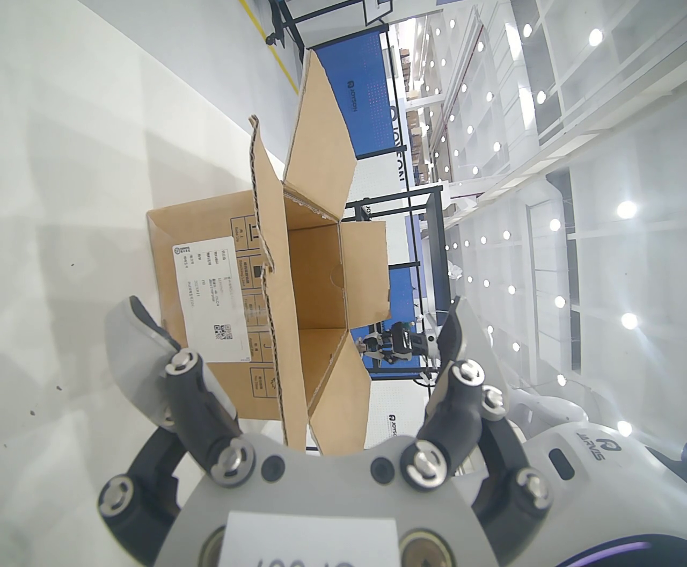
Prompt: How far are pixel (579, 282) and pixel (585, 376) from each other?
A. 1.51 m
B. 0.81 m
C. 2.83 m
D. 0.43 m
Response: A. 1.51 m

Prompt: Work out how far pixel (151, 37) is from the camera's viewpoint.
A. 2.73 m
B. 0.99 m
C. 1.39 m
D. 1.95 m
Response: B. 0.99 m

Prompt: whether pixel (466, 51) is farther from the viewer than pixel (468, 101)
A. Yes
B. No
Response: B. No

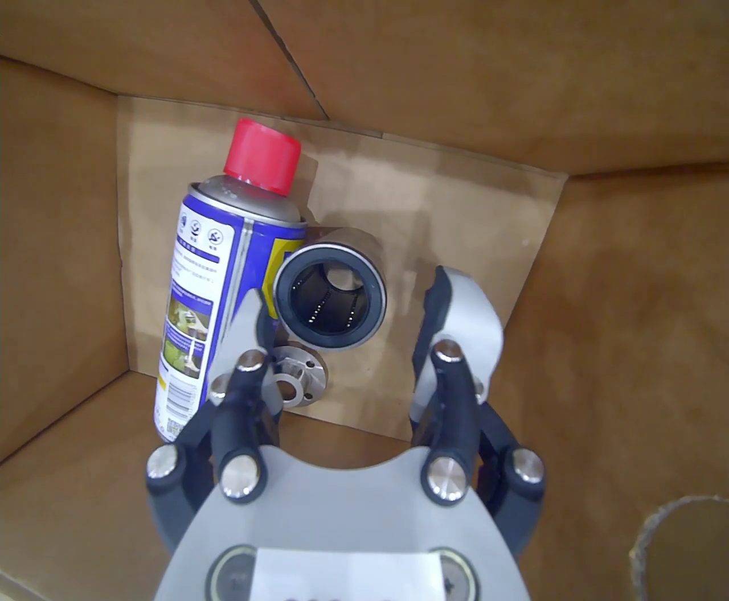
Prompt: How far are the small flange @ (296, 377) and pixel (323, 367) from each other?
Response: 0.02 m

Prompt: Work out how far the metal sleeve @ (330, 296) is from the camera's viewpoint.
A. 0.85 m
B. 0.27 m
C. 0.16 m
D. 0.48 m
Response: C. 0.16 m

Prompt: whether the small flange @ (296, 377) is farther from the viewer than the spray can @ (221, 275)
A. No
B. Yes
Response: B. Yes

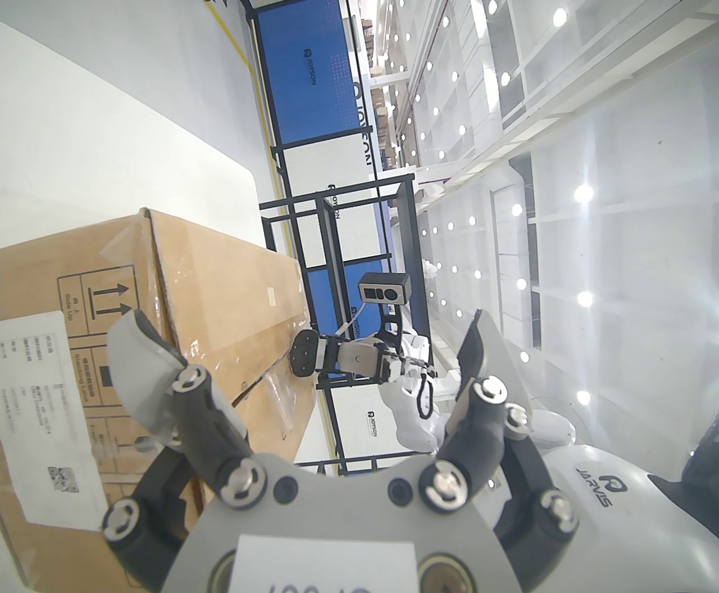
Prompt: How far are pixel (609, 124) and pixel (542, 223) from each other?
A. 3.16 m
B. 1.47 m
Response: B. 1.47 m

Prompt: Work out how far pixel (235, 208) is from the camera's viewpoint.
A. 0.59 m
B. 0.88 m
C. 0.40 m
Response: A. 0.59 m

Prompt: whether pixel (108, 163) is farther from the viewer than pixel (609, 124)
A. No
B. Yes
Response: A. No

